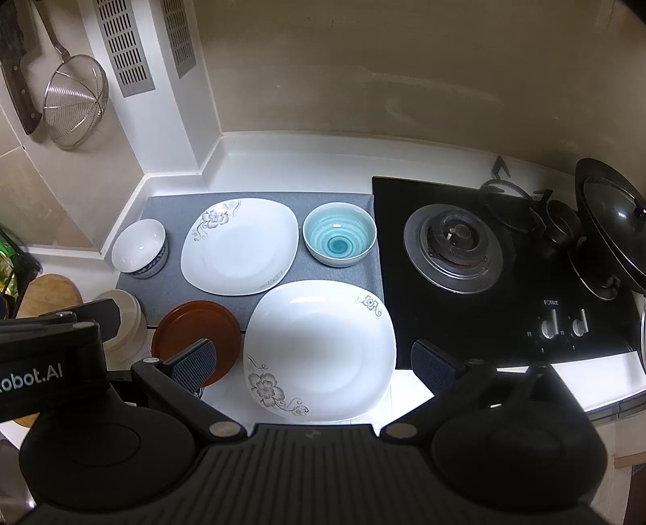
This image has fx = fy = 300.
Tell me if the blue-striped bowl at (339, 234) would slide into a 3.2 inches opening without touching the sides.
No.
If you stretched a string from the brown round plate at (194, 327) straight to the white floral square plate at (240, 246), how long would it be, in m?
Approximately 0.165 metres.
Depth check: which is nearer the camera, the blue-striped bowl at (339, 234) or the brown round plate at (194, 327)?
The brown round plate.
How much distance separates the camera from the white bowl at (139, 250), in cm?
Approximately 48.5 centimetres.
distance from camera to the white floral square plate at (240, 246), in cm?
Approximately 52.6 centimetres.
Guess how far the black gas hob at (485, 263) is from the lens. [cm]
Approximately 48.5 centimetres.
